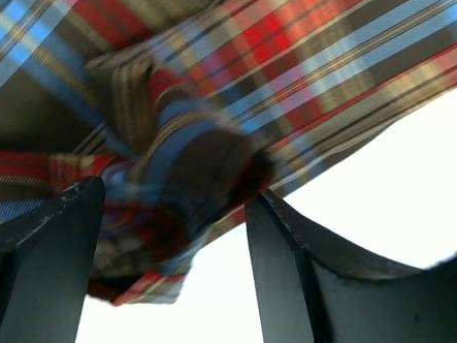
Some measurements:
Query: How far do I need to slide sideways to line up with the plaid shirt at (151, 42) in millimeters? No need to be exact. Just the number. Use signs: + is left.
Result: 11
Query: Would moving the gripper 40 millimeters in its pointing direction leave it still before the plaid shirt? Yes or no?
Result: yes
